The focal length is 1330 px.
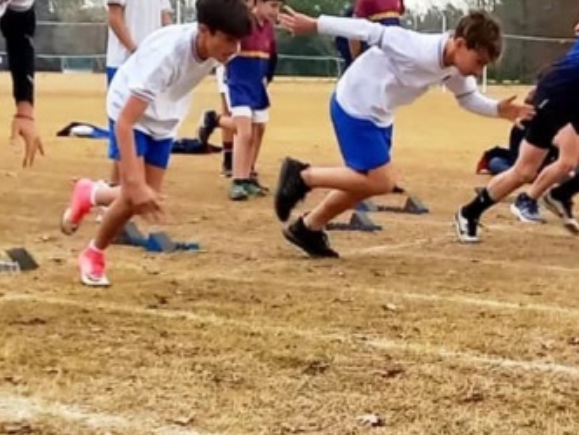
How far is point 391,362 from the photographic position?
5266 millimetres

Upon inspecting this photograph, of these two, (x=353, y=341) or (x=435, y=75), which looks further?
(x=435, y=75)

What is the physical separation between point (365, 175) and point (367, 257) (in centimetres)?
54

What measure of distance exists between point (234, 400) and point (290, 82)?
44988 millimetres

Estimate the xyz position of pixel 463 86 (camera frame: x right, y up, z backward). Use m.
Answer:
(1.08, 0.81, -8.27)

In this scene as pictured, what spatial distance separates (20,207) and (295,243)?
11.7 feet

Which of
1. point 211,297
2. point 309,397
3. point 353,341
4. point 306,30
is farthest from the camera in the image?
point 306,30

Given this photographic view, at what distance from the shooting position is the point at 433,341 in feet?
18.7

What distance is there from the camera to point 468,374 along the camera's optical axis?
16.7 ft

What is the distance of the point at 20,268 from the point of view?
24.5 feet

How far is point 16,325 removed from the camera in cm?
583

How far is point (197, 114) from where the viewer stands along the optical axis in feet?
86.0

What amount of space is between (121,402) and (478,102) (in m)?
4.31

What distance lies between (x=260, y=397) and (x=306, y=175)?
12.4 ft

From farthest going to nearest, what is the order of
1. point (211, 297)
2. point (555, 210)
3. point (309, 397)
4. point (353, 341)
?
point (555, 210) → point (211, 297) → point (353, 341) → point (309, 397)

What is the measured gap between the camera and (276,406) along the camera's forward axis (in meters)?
4.60

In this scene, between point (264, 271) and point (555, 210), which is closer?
point (264, 271)

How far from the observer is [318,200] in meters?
11.4

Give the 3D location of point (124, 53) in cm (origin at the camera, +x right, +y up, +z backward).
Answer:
(-132, 132, -1066)

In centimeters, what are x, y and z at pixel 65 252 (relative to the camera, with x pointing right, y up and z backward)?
(-140, -22, -834)

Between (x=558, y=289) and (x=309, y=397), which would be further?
(x=558, y=289)

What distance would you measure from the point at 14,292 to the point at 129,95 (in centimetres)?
115

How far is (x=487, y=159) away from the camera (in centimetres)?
1495
